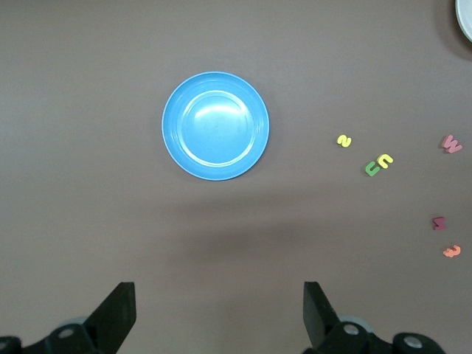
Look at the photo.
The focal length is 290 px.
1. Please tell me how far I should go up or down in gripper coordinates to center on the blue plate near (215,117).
up by 14.7 cm
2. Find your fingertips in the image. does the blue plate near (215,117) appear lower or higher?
higher
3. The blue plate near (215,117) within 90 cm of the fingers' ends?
yes
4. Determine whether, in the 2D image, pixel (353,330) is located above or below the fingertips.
below
